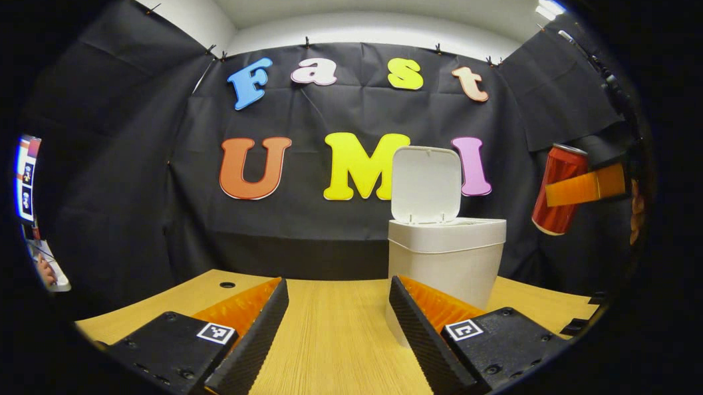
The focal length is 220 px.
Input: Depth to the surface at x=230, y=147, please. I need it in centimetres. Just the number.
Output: 70.0
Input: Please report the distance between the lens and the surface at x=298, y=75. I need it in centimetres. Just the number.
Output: 78.4
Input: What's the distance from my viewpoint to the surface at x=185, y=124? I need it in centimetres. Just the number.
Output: 64.5
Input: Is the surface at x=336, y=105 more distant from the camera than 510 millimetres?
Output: Yes.
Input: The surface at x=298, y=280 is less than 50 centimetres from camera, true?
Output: No.
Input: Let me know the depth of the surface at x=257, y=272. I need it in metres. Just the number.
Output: 0.648
